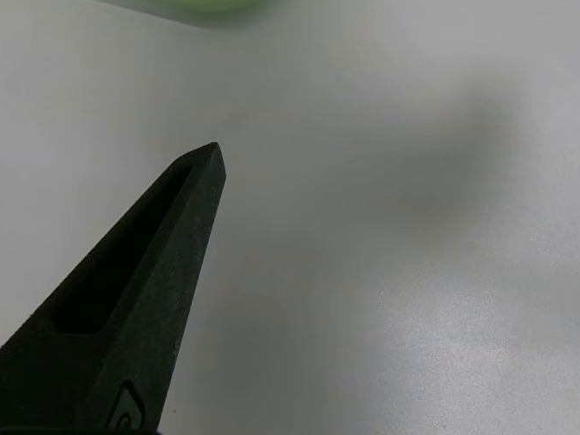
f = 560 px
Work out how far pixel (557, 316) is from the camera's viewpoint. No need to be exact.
201 mm
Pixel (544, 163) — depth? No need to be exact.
200 mm
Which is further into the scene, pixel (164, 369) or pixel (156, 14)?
pixel (156, 14)
